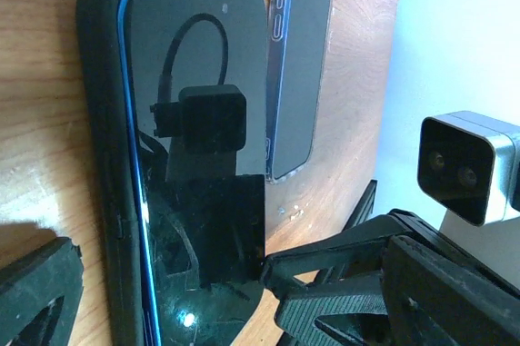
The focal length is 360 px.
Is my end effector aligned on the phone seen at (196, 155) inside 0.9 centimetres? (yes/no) No
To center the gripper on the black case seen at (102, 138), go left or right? left
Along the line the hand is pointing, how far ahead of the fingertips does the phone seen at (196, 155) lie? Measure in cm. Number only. 2.9
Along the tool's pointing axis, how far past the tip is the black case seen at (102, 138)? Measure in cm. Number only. 1.1
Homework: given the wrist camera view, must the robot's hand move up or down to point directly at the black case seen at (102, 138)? up
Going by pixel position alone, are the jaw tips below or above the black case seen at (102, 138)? Below
